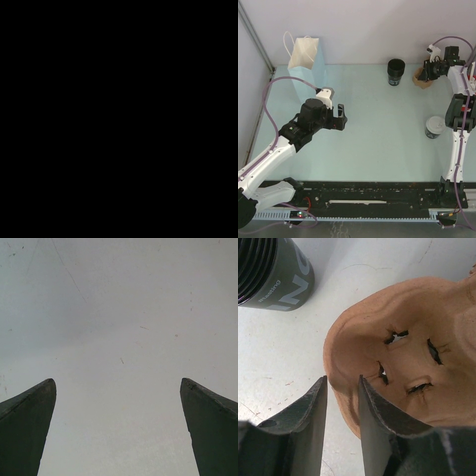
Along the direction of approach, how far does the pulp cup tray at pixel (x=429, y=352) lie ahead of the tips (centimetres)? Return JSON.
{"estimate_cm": 2.6}

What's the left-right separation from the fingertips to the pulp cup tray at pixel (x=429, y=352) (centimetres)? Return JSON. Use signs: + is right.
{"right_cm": 6.8}

